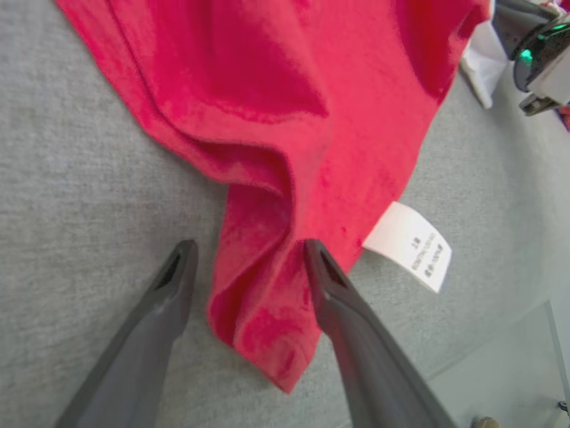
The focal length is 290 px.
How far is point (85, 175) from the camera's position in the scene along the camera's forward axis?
0.070 metres

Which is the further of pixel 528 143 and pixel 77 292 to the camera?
pixel 528 143

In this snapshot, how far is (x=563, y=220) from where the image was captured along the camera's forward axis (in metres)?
0.337

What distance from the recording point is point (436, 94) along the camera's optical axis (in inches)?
6.50

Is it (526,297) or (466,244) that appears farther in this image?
(526,297)

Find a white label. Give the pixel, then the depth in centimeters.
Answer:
(408,246), 11.2 centimeters

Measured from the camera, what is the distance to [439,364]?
0.168m

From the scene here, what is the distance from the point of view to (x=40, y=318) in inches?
2.42

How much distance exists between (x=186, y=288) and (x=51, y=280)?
3.3cm

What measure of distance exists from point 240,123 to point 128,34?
3.8 cm

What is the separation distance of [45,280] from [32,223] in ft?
0.046

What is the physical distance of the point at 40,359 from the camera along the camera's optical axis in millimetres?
60

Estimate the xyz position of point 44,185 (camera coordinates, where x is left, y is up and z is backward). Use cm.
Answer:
(5.8, 0.7, -6.4)

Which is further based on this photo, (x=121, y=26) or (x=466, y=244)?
(x=466, y=244)

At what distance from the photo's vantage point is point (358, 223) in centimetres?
12.2

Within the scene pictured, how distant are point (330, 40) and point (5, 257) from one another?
131mm

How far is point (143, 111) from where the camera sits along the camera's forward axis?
0.079 metres

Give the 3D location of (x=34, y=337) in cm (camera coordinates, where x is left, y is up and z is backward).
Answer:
(5.9, -2.9, -6.0)
